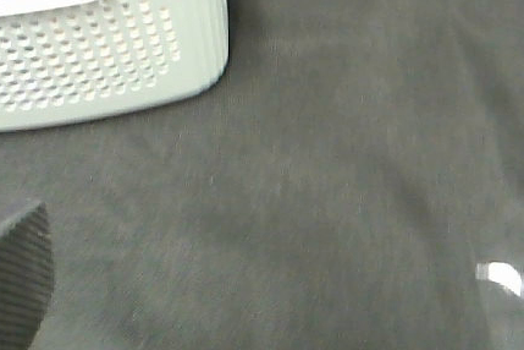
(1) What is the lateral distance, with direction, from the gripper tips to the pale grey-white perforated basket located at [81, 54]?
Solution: left: 12.9 centimetres
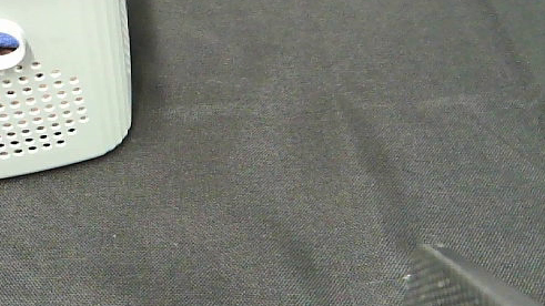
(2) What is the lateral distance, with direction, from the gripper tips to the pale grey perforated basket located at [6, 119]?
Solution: left: 12.3 centimetres
